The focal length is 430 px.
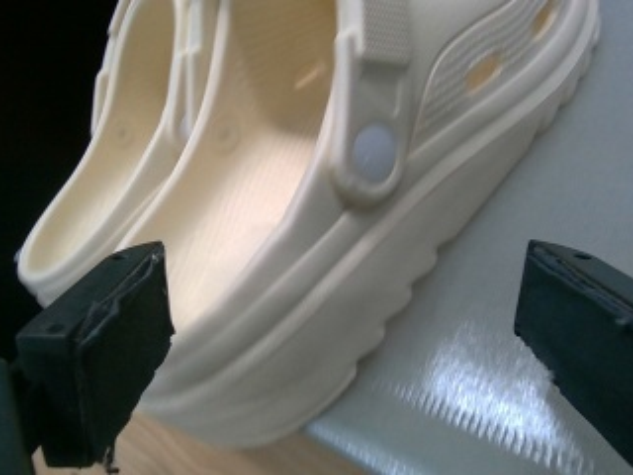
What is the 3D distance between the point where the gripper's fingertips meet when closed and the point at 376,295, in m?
0.025

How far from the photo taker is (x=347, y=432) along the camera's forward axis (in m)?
0.129

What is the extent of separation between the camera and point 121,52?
0.714 feet

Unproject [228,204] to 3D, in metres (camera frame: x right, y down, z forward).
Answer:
(-0.035, -0.013, 0.172)

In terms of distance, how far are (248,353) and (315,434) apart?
0.138 ft

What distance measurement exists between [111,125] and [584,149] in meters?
0.218

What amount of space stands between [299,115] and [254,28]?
0.127ft

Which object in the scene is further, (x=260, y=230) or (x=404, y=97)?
(x=260, y=230)

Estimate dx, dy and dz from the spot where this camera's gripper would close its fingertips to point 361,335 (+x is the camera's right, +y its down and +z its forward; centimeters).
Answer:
(0.8, 2.3, 1.9)

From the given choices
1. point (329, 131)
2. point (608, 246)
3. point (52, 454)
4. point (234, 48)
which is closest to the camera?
point (52, 454)

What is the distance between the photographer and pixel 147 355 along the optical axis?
0.083 metres

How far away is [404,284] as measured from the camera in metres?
0.139

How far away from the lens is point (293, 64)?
18.2cm

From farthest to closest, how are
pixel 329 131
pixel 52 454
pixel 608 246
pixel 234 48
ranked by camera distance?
pixel 234 48 → pixel 608 246 → pixel 329 131 → pixel 52 454

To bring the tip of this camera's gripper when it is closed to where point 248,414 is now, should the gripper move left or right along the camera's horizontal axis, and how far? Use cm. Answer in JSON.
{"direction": "left", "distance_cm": 2.5}

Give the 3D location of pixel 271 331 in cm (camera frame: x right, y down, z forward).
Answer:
(-1.2, 2.5, 11.2)

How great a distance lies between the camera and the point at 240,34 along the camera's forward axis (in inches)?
6.36

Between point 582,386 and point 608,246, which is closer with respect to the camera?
point 582,386

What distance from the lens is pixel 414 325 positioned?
14.4 centimetres

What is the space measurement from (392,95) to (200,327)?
3.02 inches

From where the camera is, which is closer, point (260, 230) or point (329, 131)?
point (329, 131)

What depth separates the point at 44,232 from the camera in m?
0.196

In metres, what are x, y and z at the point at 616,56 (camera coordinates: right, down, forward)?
(0.115, -0.069, 0.167)

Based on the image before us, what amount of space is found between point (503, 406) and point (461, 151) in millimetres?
76

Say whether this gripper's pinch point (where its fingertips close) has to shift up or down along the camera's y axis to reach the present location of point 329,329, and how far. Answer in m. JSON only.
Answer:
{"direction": "down", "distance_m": 0.020}

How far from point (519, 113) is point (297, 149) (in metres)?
0.083

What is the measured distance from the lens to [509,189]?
156 millimetres
